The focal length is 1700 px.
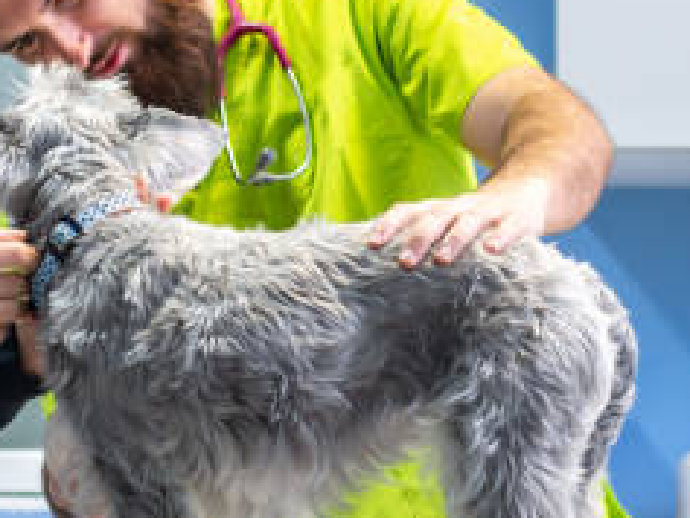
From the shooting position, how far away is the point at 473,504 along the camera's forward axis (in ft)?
3.89

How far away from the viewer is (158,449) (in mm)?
1196

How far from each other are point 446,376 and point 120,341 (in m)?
0.23

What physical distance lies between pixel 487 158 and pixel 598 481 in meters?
0.39

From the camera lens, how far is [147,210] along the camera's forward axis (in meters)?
1.24

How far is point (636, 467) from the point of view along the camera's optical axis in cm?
298

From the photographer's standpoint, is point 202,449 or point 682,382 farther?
point 682,382

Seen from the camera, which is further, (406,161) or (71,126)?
(406,161)

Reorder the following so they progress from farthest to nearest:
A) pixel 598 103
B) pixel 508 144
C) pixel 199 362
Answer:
pixel 598 103, pixel 508 144, pixel 199 362

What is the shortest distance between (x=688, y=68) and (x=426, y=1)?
45.8 inches

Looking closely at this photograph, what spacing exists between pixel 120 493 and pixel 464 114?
539mm

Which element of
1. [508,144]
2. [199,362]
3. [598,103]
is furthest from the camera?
[598,103]

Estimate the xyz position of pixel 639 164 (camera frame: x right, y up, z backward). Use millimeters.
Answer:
(468, 153, -2807)

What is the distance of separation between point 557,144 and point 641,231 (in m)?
1.63

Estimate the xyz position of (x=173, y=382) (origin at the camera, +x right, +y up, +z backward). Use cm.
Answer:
(-12, -9, -117)

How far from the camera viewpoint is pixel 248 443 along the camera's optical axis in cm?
120

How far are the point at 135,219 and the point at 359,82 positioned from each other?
0.48 metres

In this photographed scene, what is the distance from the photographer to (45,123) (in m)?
1.27

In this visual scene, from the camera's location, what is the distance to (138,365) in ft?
3.86

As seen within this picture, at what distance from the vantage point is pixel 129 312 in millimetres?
1178

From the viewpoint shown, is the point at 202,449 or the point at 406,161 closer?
the point at 202,449

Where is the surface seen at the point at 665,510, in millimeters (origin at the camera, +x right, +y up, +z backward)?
(535, -425, -2971)

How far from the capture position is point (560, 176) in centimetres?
137
